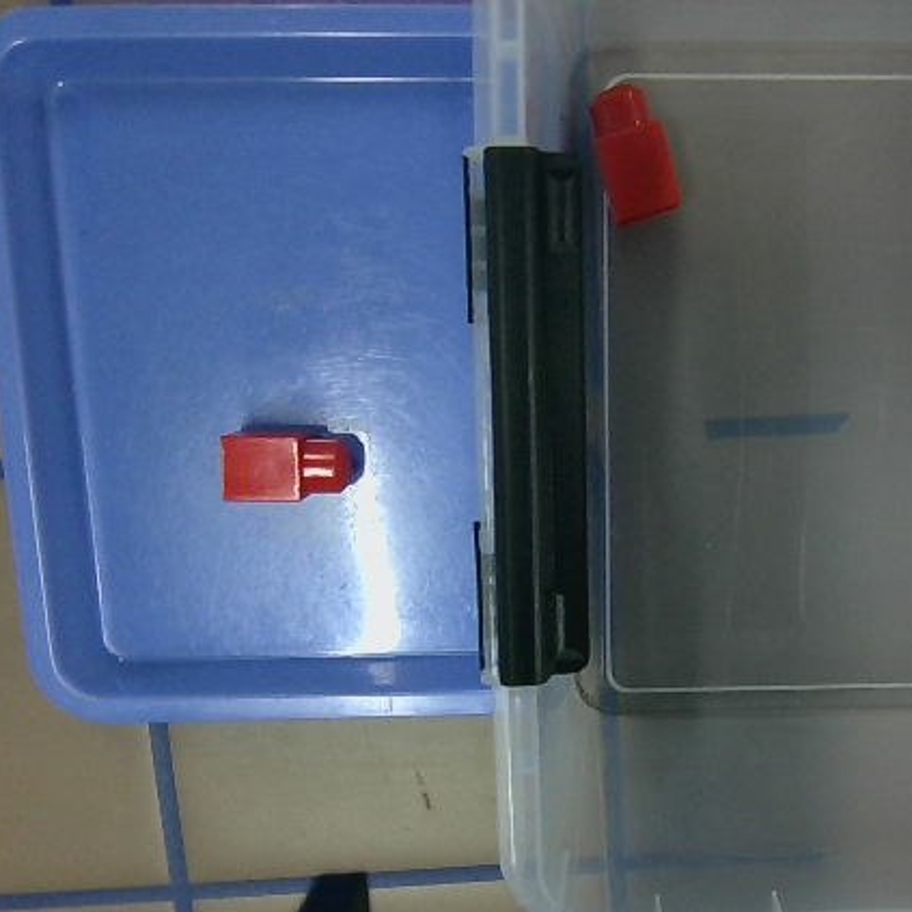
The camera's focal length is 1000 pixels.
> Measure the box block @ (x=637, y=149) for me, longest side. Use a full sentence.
Judging from the image, the box block @ (x=637, y=149) is about 6.1 centimeters long.
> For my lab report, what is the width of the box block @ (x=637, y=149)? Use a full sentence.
The real width of the box block @ (x=637, y=149) is roughly 3.3 centimeters.
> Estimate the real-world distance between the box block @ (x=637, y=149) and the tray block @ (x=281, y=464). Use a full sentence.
Measured point to point, the box block @ (x=637, y=149) and the tray block @ (x=281, y=464) are 22.2 centimeters apart.
